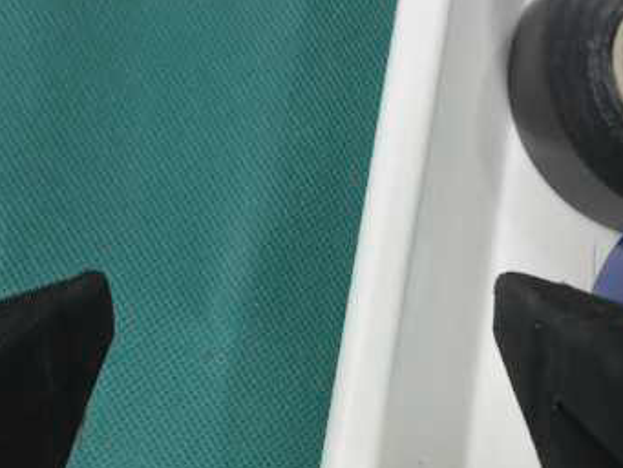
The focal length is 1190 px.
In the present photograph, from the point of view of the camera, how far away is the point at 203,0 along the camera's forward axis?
10.45 inches

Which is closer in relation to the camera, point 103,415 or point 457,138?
point 103,415

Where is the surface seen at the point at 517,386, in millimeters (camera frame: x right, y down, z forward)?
(26, 19, 151)

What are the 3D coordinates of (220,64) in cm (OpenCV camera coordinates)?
(-2.0, -3.7, 26.3)

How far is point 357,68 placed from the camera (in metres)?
0.27

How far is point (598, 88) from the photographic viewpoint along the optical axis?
262mm

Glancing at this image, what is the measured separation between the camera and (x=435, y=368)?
0.26 metres

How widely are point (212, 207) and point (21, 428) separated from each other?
13.4 cm

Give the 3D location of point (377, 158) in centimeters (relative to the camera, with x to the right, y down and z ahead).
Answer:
(1.3, -1.4, 22.6)

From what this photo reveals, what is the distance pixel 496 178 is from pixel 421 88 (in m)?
0.05

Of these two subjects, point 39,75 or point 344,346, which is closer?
point 344,346

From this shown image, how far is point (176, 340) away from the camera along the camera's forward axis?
248 mm

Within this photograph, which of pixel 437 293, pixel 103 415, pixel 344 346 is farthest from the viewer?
pixel 437 293

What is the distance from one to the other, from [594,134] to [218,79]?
8.3 cm

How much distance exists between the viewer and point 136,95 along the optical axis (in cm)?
25.7

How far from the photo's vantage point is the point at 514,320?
0.15m

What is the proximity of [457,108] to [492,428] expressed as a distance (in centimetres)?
7.3

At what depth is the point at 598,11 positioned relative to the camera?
266mm

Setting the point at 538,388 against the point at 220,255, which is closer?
the point at 538,388

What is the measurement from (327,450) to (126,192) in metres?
0.07

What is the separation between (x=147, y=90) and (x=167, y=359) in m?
0.06

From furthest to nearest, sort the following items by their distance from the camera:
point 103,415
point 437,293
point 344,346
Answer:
point 437,293 > point 103,415 > point 344,346

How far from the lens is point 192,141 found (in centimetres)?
25.8
